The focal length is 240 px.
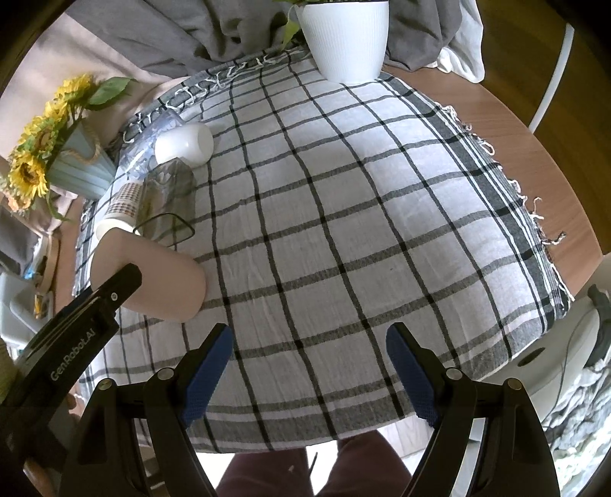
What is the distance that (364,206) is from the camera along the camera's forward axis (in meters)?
0.226

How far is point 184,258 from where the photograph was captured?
0.213 meters

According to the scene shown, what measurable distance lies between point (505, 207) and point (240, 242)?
0.991ft

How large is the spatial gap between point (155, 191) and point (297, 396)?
260 millimetres

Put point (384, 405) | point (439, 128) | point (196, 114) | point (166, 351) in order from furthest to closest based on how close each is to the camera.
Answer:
point (196, 114) → point (439, 128) → point (166, 351) → point (384, 405)

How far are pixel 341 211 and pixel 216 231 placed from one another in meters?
0.139

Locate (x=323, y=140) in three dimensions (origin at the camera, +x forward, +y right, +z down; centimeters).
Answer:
(26.7, 1.8, -15.3)

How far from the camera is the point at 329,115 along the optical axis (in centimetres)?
28.1

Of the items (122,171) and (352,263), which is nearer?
(352,263)

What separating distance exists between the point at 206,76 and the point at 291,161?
13.89 inches

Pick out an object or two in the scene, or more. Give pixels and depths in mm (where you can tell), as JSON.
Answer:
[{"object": "round wooden table", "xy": [540, 171]}, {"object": "checked cloth", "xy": [343, 229], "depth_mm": 223}]

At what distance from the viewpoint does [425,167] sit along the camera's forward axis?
0.749 ft

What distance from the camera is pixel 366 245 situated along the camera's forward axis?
0.700 ft

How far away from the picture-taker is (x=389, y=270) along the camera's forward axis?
0.202 m

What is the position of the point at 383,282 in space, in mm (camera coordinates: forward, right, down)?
(200, 65, 18)

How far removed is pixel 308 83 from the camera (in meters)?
0.321

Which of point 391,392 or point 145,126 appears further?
point 145,126

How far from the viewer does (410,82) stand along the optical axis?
0.971 ft
